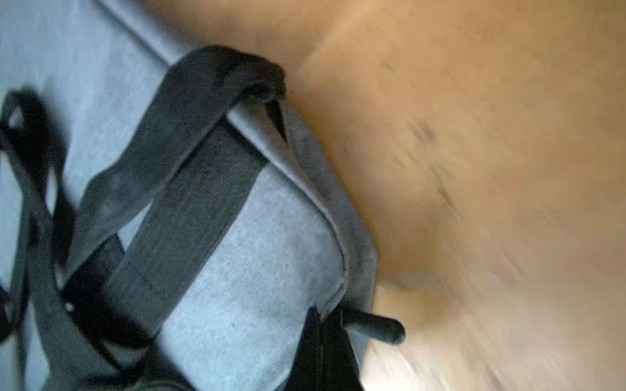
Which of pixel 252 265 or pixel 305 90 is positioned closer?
pixel 252 265

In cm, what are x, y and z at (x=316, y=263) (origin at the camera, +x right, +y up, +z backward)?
(0.2, -2.8, -9.7)

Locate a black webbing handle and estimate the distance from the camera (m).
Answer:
[190, 162], 0.095 m

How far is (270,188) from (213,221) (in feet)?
0.097

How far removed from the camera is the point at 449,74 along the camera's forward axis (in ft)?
0.321

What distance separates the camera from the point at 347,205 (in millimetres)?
108

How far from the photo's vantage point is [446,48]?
98 mm

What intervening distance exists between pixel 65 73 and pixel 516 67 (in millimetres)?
224

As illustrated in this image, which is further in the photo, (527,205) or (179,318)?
(179,318)

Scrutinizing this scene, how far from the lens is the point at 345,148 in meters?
0.115

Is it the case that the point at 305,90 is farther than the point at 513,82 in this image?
Yes

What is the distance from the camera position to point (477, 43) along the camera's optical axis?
0.094 m

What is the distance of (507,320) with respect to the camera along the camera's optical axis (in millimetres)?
88

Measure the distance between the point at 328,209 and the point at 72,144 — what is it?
0.143m

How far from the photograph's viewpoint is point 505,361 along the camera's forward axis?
88mm

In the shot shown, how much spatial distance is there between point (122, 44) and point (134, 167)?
5.5 cm

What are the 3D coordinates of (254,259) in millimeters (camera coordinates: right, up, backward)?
(-26, -27, -100)

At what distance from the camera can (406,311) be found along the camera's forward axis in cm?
10.2
